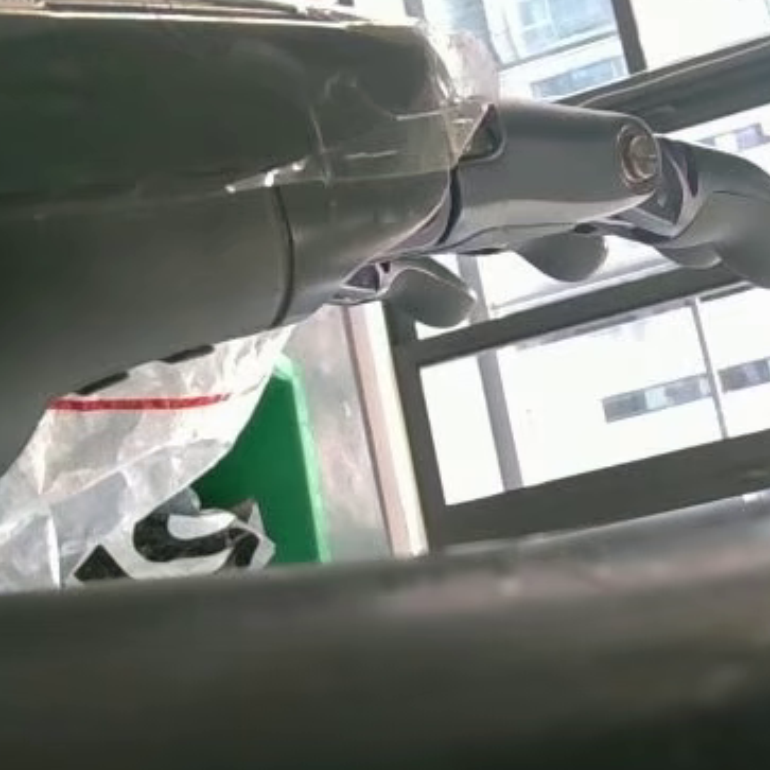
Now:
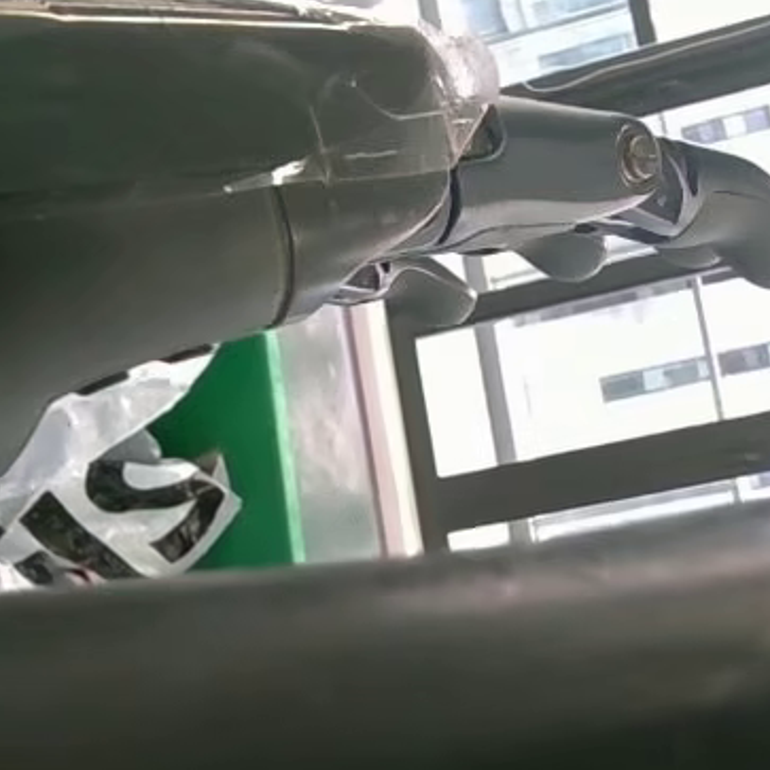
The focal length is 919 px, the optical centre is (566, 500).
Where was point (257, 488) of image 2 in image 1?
[289, 532]
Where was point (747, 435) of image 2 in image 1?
[752, 452]
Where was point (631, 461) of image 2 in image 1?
[637, 481]
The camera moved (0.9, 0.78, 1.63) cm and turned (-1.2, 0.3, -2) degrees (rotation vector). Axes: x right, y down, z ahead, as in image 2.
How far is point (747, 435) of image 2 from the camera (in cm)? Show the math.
Same point in image 1: (752, 452)
Lens distortion: small
Without the rotation = (752, 452) rotated by (1.2, -0.3, 2) degrees = (749, 439)
Disparity in y = 439 − 435 = 4 px, too small to triangulate
Depth by eye ≈ 245.1 cm
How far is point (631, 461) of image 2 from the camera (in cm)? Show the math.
Same point in image 1: (637, 481)
Lens distortion: small
Without the rotation = (637, 481) rotated by (1.2, -0.3, 2) degrees = (633, 464)
Disparity in y = 464 − 461 = 3 px, too small to triangulate
Depth by eye ≈ 255.0 cm
